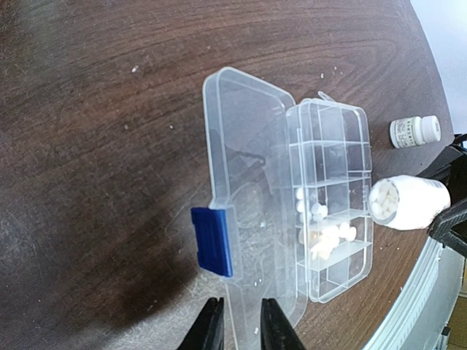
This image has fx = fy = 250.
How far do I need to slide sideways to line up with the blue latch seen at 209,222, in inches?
The lateral shift required before the jaws line up with the blue latch seen at 209,222 is 0.5 inches left.
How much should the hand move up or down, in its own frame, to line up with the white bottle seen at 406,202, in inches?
The up/down offset of the white bottle seen at 406,202 from the tool axis, in the tool frame, is 1.3 inches up.
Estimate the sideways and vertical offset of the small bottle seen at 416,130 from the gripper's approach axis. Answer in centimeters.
To line the gripper up with the small bottle seen at 416,130 in its own frame, it should move 16.7 centimeters right and 5.3 centimeters up.
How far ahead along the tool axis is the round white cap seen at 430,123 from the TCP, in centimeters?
Ignoring sideways offset, the round white cap seen at 430,123 is ahead of the fingertips along the gripper's pointing direction by 12.5 centimeters.
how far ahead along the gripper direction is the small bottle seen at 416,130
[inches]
The small bottle seen at 416,130 lies ahead of the gripper tips, along the gripper axis, by 5.2 inches.
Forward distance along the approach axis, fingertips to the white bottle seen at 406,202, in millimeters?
The forward offset of the white bottle seen at 406,202 from the gripper's fingertips along the approach axis is 33 millimeters.
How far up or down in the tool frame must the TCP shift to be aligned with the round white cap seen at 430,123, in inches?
The up/down move of the end effector in its own frame that lines it up with the round white cap seen at 430,123 is 2.5 inches up.
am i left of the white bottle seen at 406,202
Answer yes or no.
Yes.
